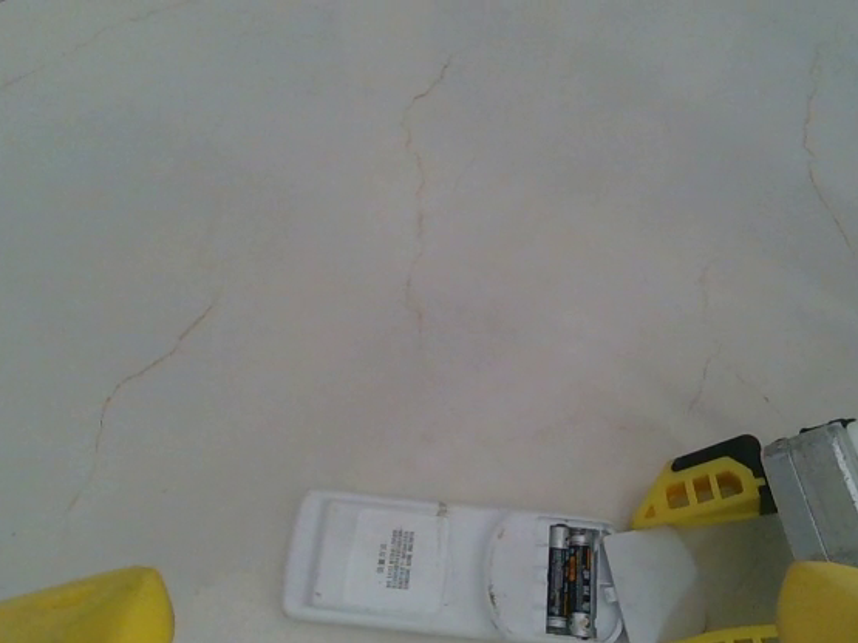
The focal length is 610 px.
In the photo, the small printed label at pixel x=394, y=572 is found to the left of the gripper.
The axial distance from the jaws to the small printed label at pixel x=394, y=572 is 12.9 centimetres.
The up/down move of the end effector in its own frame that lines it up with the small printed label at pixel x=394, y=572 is 12.0 centimetres down.
